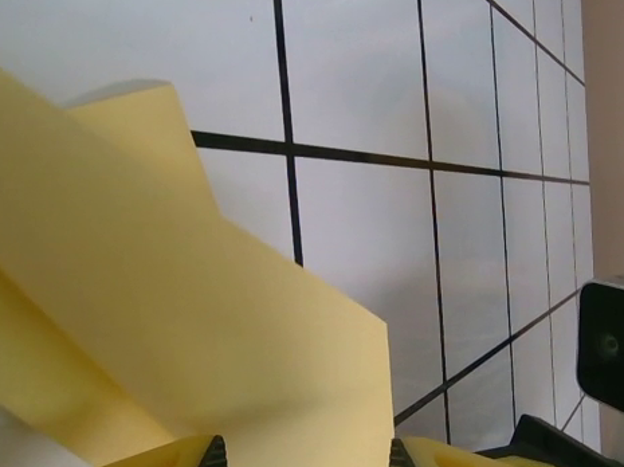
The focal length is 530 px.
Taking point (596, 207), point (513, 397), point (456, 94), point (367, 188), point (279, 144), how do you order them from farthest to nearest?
point (596, 207) → point (513, 397) → point (456, 94) → point (367, 188) → point (279, 144)

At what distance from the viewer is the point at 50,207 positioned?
9.3cm

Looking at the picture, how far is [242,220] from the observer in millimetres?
140

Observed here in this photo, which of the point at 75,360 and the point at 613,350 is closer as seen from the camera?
the point at 75,360

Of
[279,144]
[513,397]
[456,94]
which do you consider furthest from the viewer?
[513,397]

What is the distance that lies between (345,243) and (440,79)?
4.56 inches

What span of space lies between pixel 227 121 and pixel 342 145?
0.176 feet

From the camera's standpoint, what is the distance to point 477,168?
0.29 metres

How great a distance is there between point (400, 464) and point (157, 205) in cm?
6.5

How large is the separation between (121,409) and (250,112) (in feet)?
0.27

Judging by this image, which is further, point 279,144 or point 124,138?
point 279,144

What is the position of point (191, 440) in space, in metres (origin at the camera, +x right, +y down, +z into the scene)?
(-0.020, 0.034, 0.084)

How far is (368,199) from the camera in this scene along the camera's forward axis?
0.19 metres

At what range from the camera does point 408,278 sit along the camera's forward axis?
0.708 ft

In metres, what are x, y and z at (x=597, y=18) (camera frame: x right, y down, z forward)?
(0.321, -0.241, 0.613)

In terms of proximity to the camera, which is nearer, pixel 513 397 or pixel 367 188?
pixel 367 188

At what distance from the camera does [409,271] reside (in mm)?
217

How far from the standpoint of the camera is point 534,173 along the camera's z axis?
38.0 centimetres

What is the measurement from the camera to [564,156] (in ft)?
1.52

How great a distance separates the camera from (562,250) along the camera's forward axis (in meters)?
0.44

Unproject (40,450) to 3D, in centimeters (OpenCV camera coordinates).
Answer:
(-5.0, 4.0, 9.4)
